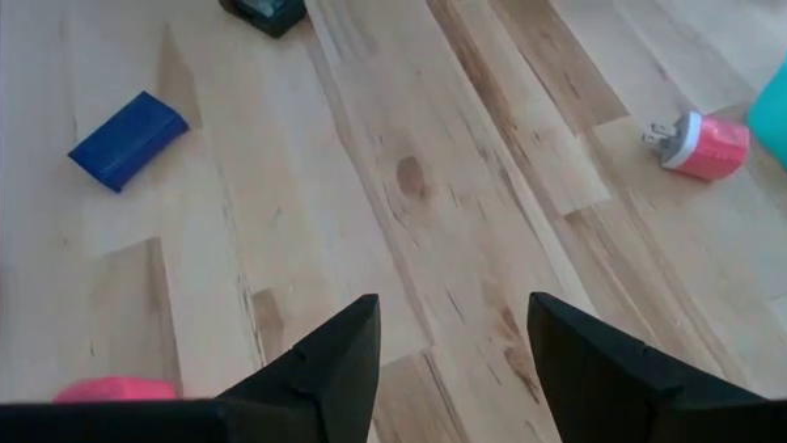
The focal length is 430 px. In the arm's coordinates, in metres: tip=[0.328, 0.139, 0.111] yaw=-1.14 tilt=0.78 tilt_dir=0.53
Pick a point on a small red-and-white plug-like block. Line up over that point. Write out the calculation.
Small red-and-white plug-like block: at (703, 144)
Where the gripper would land: (465, 366)
Gap right in the picture ≈ 0.140 m
Gap up in the picture ≈ 0.117 m
Picture right, in the arm's axes = (cos(yaw), sin(yaw)) = (cos(-1.14), sin(-1.14)) = (0.418, -0.909)
Picture up, in the arm's axes = (-sin(yaw), cos(yaw)) = (0.909, 0.418)
Move = gap right * picture right + gap up * picture up = 0.140 * (0.418, -0.909) + 0.117 * (0.909, 0.418) = (0.165, -0.078) m
Goal = tip + move = (0.328, 0.139) + (0.165, -0.078) = (0.493, 0.061) m
Distance to move = sqrt(0.165^2 + (-0.078)^2) = 0.183 m
Lined up to begin with (within 0.02 m)? 0.183 >= 0.02, so no
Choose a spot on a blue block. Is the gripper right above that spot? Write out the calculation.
Blue block: at (123, 144)
Where the gripper would land: (465, 366)
Gap right in the picture ≈ -0.207 m
Gap up in the picture ≈ 0.131 m
Picture right, in the arm's axes = (cos(yaw), sin(yaw)) = (cos(-1.14), sin(-1.14)) = (0.418, -0.909)
Picture up, in the arm's axes = (-sin(yaw), cos(yaw)) = (0.909, 0.418)
Move = gap right * picture right + gap up * picture up = -0.207 * (0.418, -0.909) + 0.131 * (0.909, 0.418) = (0.033, 0.243) m
Goal = tip + move = (0.328, 0.139) + (0.033, 0.243) = (0.361, 0.382) m
Distance to move = sqrt(0.033^2 + 0.243^2) = 0.245 m
Lined up (within 0.02 m)? 0.245 >= 0.02, so no
